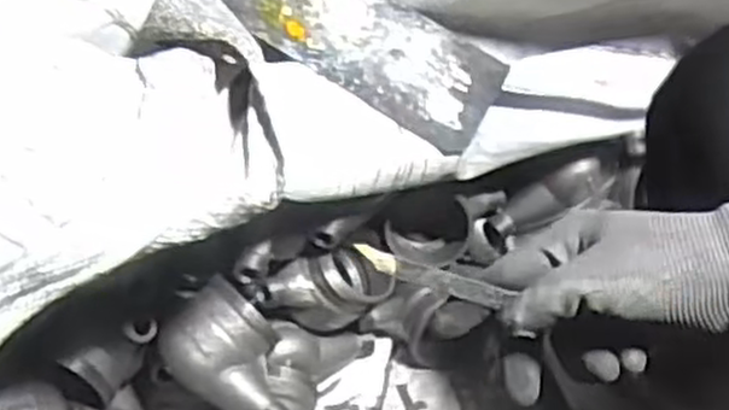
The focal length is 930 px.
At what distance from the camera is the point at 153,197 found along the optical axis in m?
0.53

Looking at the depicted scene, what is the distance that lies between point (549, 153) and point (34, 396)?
450mm

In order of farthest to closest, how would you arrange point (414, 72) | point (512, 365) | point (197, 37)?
point (414, 72)
point (197, 37)
point (512, 365)

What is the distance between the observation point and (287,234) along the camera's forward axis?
0.74 meters

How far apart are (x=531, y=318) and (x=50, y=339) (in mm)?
412

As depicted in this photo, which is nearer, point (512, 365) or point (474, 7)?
point (512, 365)

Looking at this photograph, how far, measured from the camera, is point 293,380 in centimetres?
76.4

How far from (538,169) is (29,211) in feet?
1.45

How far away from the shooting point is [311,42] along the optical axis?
0.70 metres

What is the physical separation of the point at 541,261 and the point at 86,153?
25.0cm

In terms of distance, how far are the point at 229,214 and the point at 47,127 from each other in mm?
114

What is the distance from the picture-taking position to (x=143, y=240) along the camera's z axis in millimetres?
530

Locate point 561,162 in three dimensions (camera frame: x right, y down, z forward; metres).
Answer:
(0.168, -0.037, 0.789)

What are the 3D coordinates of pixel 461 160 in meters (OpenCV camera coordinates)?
(0.074, -0.034, 0.709)

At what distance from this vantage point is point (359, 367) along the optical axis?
2.721ft

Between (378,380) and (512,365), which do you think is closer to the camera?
(512,365)

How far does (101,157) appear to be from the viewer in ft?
1.67

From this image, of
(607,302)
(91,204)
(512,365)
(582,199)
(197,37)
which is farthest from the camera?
(582,199)

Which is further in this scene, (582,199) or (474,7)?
(582,199)

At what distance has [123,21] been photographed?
762 mm

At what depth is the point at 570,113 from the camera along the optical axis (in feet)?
2.45

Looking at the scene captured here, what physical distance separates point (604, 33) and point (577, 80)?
1.76 inches

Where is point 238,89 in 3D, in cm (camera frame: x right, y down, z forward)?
(-8.4, -7.7, 62.1)
